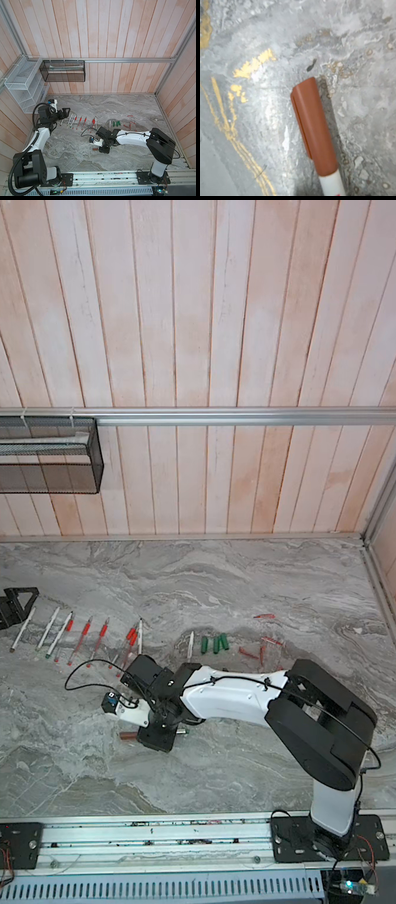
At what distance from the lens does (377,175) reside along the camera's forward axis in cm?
8.6

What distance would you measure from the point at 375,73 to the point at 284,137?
5.4 centimetres

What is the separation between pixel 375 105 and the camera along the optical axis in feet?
0.275

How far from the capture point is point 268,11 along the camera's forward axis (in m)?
0.094

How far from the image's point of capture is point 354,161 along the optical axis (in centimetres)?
8.9

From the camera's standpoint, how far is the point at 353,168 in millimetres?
89

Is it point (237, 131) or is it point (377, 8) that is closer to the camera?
point (377, 8)

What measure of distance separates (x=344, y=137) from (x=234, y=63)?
0.065 metres

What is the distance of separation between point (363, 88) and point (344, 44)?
2.1 centimetres

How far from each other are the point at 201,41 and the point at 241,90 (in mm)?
30

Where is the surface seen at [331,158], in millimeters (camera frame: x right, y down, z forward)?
(15, 25, 82)

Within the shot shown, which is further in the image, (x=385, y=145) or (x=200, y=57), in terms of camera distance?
(x=200, y=57)

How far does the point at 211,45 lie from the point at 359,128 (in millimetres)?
83

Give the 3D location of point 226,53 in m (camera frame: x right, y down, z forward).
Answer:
(-0.034, -0.021, 0.101)

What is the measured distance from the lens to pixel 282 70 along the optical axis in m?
0.095

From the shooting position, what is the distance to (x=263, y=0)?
0.094m

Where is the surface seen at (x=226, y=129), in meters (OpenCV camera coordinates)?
(-0.036, 0.016, 0.106)

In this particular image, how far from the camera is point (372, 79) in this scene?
3.28 inches

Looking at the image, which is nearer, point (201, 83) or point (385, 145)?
point (385, 145)

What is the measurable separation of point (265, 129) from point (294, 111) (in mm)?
18

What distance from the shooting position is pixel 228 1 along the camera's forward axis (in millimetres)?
98
